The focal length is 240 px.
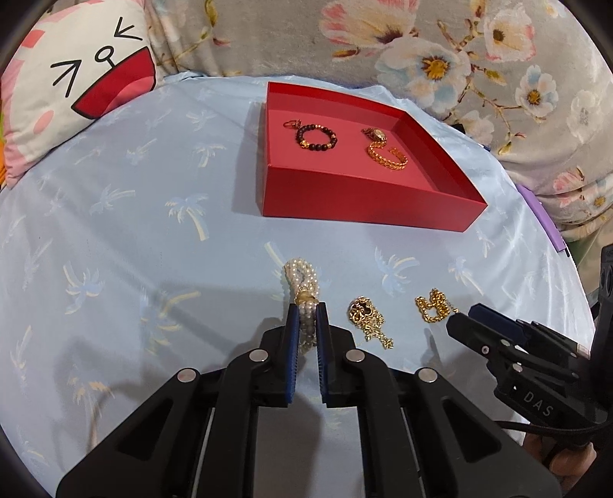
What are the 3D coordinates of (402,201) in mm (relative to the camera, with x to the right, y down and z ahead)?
(82, -40, 188)

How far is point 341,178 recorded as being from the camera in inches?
6.38

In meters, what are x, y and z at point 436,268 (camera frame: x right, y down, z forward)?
(0.120, 0.019, 0.195)

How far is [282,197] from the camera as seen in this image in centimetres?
17.0

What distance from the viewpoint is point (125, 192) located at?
168 mm

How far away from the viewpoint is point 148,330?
111 mm

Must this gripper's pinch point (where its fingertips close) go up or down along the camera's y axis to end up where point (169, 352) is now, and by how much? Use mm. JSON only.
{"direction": "down", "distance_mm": 24}

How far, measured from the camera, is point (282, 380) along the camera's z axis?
67 mm

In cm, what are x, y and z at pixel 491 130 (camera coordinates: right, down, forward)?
(50.2, -32.0, 43.1)

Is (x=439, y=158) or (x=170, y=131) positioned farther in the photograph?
(x=439, y=158)

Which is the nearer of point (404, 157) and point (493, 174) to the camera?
point (404, 157)

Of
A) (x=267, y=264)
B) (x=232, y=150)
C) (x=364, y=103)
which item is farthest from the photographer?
(x=364, y=103)

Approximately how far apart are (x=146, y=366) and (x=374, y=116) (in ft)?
1.422

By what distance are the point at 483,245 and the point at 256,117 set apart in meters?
0.351

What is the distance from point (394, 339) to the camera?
145mm

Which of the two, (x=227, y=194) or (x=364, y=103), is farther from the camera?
(x=364, y=103)

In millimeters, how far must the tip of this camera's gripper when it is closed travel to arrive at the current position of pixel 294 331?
37

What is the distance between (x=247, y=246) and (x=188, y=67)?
0.493 meters

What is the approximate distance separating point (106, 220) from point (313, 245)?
17.9cm

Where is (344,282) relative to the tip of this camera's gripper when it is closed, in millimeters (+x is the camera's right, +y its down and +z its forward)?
(27, -11, 35)

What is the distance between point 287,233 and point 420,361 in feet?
0.451

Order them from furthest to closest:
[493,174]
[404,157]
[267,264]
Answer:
[493,174] → [404,157] → [267,264]

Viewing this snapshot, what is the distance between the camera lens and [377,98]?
0.392 metres

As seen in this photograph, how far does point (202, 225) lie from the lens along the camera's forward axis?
0.546 ft

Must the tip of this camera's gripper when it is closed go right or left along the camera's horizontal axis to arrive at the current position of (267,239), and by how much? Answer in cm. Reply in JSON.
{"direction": "left", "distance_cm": 2.8}

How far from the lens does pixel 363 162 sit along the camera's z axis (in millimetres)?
275

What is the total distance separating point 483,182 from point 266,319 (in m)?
0.451
